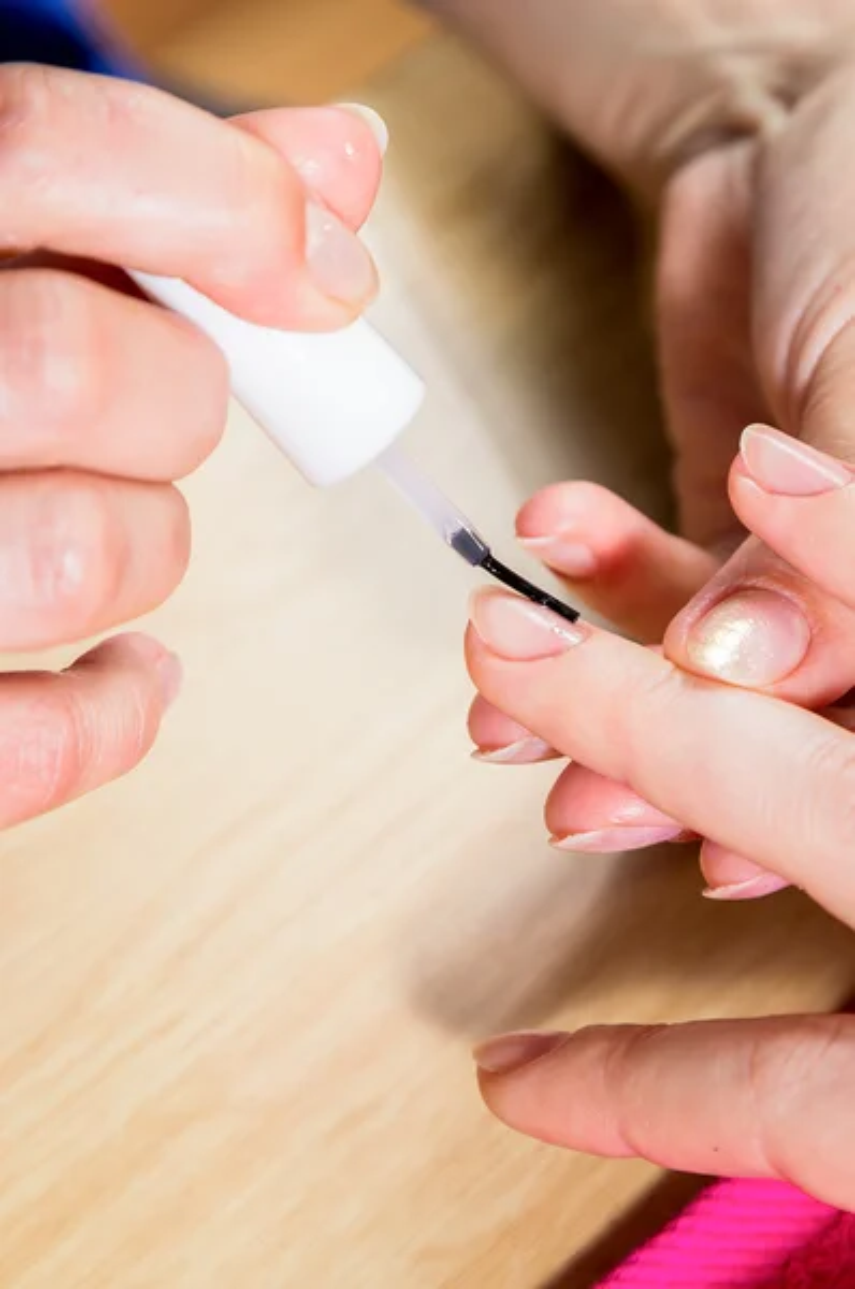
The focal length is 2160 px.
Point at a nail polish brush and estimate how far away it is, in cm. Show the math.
Location: (338, 411)
Edge pixels: (132, 273), (574, 613)
Apparent size = √((574 − 132)² + (613 − 273)²) = 558 px
Real size ≈ 5.8 cm
Depth = focal length × real size / apparent size = 2160 × 5.8 / 558 = 22.5 cm
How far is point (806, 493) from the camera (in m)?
0.234
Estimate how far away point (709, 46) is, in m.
0.325
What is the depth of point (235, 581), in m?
0.293
